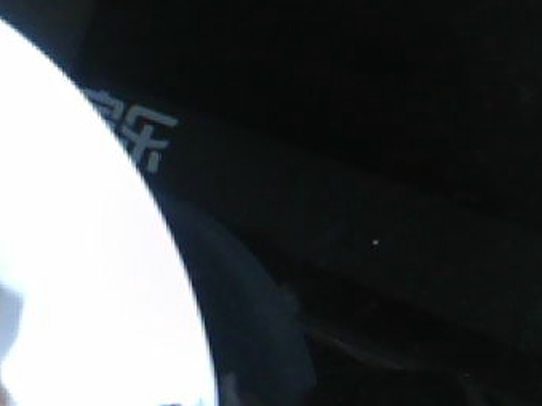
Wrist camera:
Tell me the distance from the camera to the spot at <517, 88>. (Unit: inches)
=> 7.4 inches.
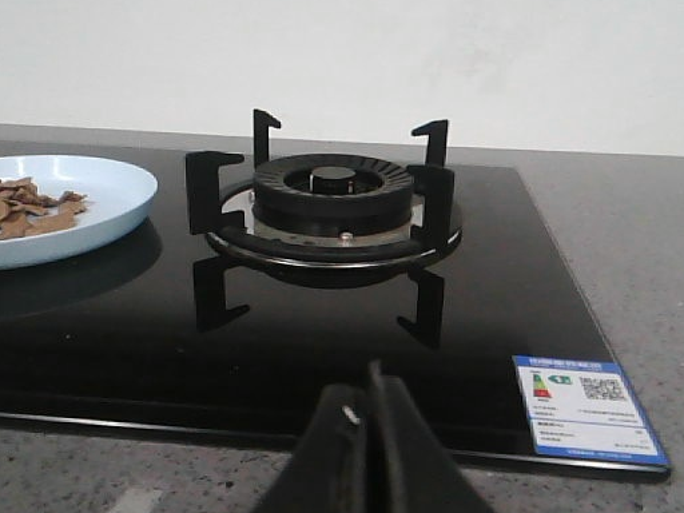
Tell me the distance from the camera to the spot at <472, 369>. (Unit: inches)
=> 11.2 inches.
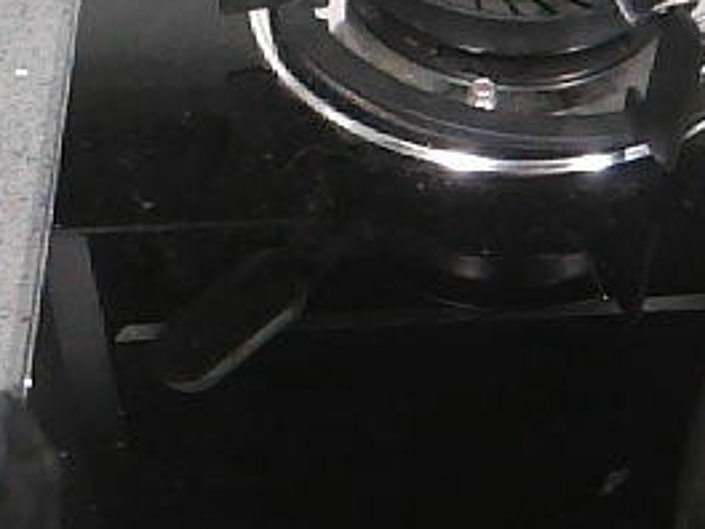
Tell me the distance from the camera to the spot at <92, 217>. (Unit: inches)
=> 15.2 inches.
